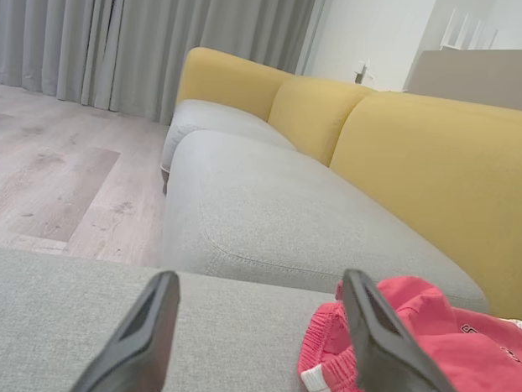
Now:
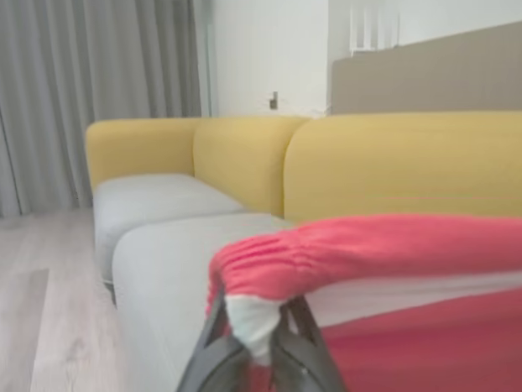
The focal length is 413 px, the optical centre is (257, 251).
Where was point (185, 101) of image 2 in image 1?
[285, 54]
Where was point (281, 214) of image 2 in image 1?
[327, 164]
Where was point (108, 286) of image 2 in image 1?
[164, 173]
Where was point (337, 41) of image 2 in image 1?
[433, 35]
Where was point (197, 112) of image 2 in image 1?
[292, 67]
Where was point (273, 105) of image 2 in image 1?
[358, 79]
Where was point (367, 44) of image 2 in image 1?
[458, 44]
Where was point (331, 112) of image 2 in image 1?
[405, 96]
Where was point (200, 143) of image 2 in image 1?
[283, 94]
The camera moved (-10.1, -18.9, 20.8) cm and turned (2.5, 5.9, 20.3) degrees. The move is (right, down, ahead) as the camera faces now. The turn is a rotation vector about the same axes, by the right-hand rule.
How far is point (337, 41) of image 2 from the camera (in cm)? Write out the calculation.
Same point in image 1: (433, 35)
Lens distortion: small
With the camera's turn undone = (433, 35) rotated by (-2.5, -5.9, -20.3) degrees = (305, 25)
Parallax in x = 305 - 337 = -32 px
Pixels from centre = 305 - 257 = 48 px
Depth = (focal length * move right - pixels from centre * move ahead) / parallax = (413 * (-10.1) - 48 * 20.8) / (-32) = (-4171.3 - 998.4) / (-32) = -5169.7 / (-32) = 161.6 cm
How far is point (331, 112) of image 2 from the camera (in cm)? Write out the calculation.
Same point in image 1: (405, 96)
Lens distortion: small
With the camera's turn undone = (405, 96) rotated by (-2.5, -5.9, -20.3) degrees = (301, 87)
Parallax in x = 301 - 331 = -30 px
Pixels from centre = 301 - 257 = 44 px
Depth = (focal length * move right - pixels from centre * move ahead) / parallax = (413 * (-10.1) - 44 * 20.8) / (-30) = (-4171.3 - 915.2) / (-30) = -5086.5 / (-30) = 169.6 cm
